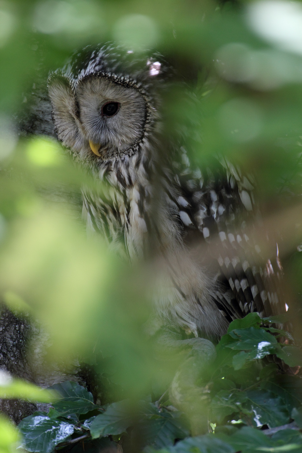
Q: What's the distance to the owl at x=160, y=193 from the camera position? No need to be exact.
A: 66 cm
